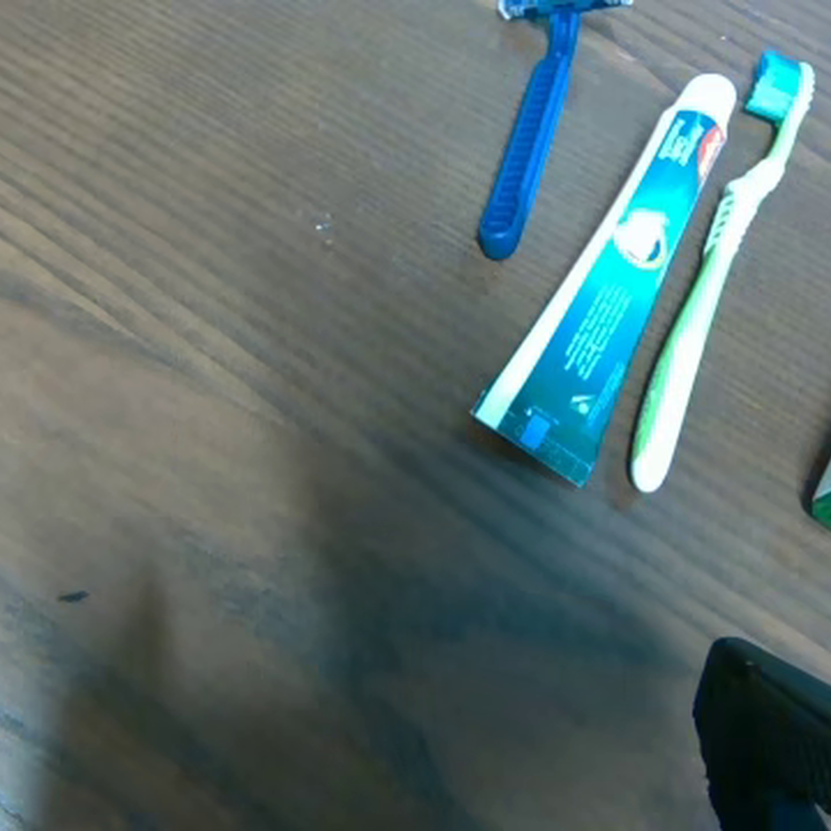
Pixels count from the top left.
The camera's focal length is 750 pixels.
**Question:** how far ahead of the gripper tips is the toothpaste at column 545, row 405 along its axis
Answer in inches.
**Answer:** 4 in

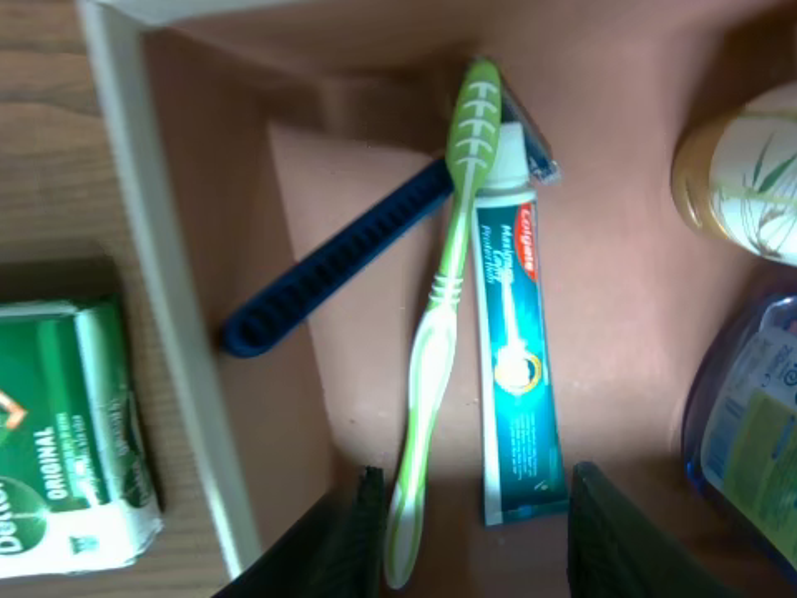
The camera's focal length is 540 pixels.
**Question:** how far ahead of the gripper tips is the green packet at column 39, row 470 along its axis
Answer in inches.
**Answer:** 2 in

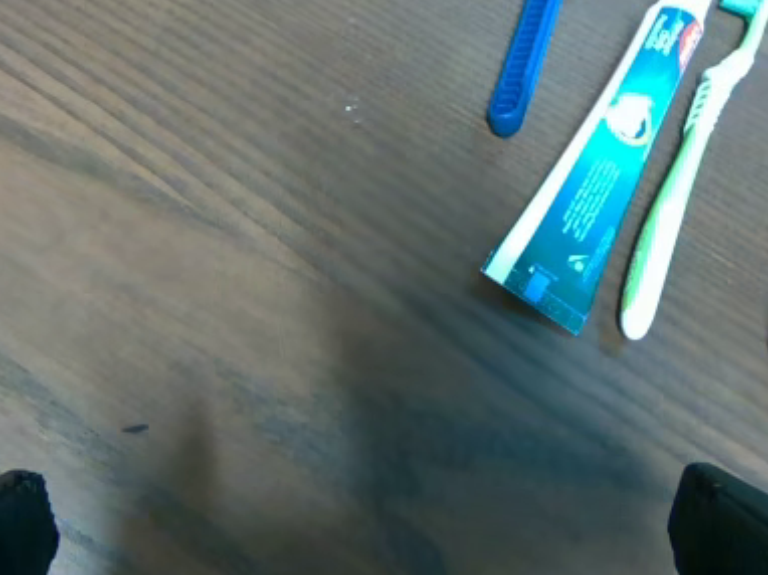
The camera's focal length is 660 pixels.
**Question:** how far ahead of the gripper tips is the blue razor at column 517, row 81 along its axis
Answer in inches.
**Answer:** 6 in

